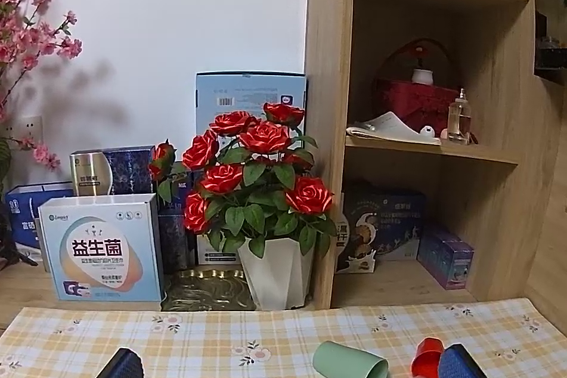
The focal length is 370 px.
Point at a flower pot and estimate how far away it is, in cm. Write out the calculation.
Position in the image: (279, 279)
Edges: (246, 277), (310, 271)
Size in pixels = √((310 − 246)² + (277 − 271)²) = 64 px
Physical size ≈ 13.1 cm
Depth = focal length × physical size ÷ size in pixels = 370 × 13.1 ÷ 64 = 75.7 cm
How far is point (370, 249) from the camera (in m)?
0.945
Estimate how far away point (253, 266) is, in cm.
72.8
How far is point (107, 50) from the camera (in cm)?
81.4
